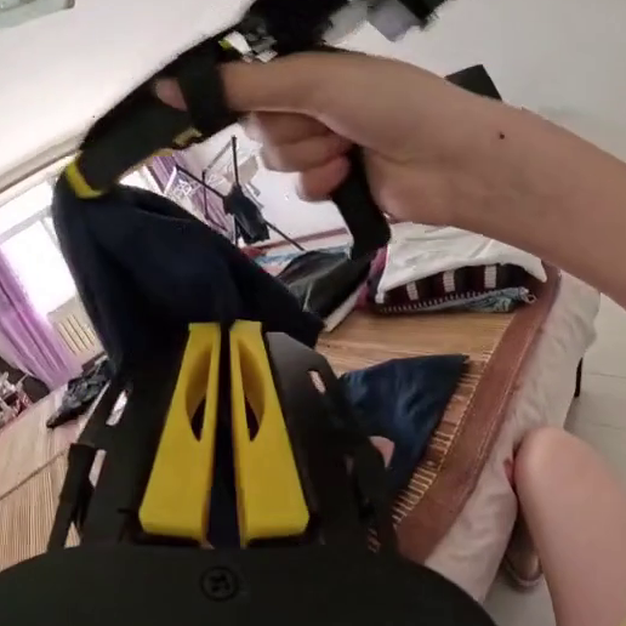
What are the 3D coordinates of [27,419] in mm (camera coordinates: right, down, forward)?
(-1772, 694, 1584)

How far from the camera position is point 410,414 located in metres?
0.670

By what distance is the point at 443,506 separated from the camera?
493mm

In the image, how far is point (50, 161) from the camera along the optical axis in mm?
3836

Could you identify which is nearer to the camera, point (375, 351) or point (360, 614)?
point (360, 614)

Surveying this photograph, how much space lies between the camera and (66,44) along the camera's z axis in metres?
2.145

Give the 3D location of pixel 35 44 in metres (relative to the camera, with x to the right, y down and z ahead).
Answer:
(-2.290, -2.568, 1.833)

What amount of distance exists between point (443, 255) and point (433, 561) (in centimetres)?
76.5

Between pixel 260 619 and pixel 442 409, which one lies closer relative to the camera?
pixel 260 619

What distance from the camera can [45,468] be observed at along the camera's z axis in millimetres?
989

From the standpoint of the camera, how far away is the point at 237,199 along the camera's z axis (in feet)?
11.775

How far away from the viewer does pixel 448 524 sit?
47.2 cm

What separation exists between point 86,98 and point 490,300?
198.12 inches

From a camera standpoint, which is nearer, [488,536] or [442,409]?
[488,536]

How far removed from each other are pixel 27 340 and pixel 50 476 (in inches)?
162.16

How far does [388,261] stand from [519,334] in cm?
47.4

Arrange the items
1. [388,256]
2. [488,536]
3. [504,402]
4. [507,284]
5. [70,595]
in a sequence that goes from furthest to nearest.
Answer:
[388,256], [507,284], [504,402], [488,536], [70,595]

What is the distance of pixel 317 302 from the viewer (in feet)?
3.526

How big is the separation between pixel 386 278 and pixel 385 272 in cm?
4.6

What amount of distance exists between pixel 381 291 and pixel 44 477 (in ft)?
4.531

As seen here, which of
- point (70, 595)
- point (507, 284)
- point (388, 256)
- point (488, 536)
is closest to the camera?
point (70, 595)

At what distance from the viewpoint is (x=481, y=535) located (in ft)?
1.512

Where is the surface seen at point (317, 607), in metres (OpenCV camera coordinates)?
(0.004, 0.047, 0.044)
